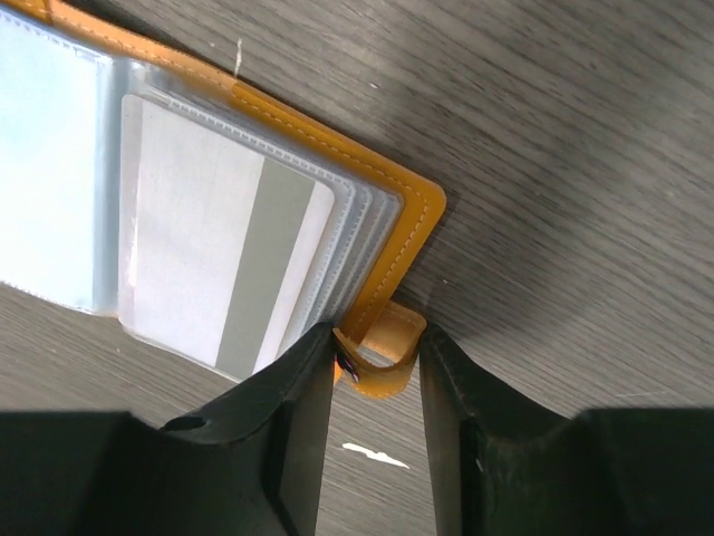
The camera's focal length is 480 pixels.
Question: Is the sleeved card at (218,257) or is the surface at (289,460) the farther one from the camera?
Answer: sleeved card at (218,257)

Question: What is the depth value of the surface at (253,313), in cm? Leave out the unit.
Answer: 14.4

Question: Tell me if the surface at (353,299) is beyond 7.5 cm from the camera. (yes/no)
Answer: Yes.

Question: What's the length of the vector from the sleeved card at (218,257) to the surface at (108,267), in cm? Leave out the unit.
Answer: 4.2

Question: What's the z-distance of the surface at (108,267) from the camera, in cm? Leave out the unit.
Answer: 15.3

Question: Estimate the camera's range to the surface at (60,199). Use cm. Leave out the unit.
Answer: 14.0

